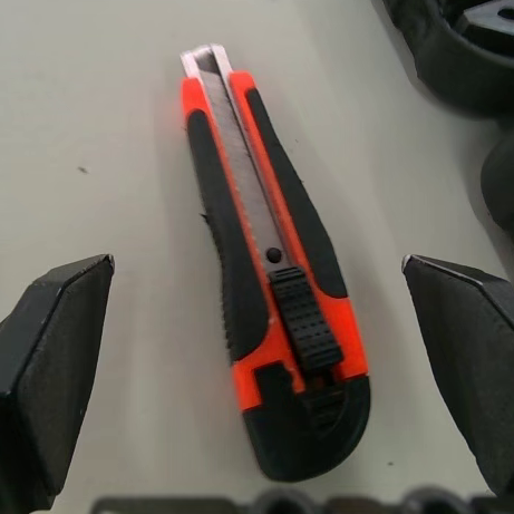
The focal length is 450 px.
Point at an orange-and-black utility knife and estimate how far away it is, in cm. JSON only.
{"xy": [298, 358], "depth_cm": 11.9}
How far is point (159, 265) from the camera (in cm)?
14.0
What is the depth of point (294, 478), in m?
0.111
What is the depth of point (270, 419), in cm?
11.5
